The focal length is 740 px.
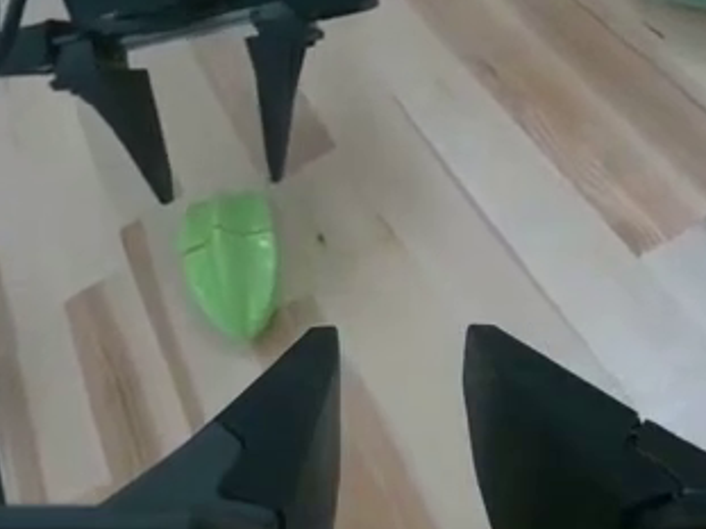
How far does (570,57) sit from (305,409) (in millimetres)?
375

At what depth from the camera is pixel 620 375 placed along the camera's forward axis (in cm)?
31.9

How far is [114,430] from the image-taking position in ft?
1.197

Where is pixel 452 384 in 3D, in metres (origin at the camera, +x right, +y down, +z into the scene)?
(0.044, 0.053, 0.335)

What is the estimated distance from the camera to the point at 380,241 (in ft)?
1.245

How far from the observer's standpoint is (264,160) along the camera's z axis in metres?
0.425

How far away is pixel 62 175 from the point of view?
459 millimetres

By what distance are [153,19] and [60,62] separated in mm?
49

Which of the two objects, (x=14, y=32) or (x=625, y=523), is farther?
(x=14, y=32)

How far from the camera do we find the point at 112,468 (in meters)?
0.356

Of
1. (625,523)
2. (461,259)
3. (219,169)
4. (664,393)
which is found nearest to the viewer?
(625,523)

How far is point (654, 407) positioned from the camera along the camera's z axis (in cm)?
30.9

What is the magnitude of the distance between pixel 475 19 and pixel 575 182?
0.433 feet

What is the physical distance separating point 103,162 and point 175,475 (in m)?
0.426

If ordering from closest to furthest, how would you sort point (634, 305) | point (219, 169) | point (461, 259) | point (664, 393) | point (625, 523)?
point (625, 523) → point (664, 393) → point (634, 305) → point (461, 259) → point (219, 169)

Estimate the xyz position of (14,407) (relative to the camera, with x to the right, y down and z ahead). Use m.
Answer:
(-0.178, 0.075, 0.386)

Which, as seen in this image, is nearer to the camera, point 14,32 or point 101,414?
point 14,32

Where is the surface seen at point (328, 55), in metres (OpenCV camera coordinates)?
(-0.016, -0.130, 0.453)

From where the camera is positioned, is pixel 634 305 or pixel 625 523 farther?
pixel 634 305

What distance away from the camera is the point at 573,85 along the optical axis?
1.304ft

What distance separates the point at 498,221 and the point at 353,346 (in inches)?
3.74

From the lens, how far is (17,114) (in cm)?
50.0
